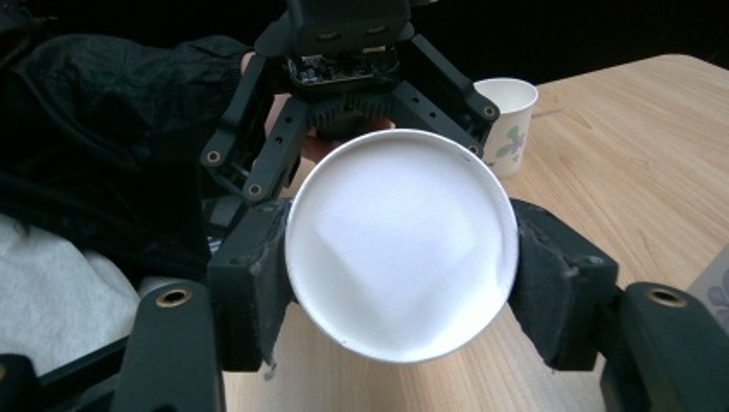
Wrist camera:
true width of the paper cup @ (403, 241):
5.0cm
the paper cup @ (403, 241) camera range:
8.5cm
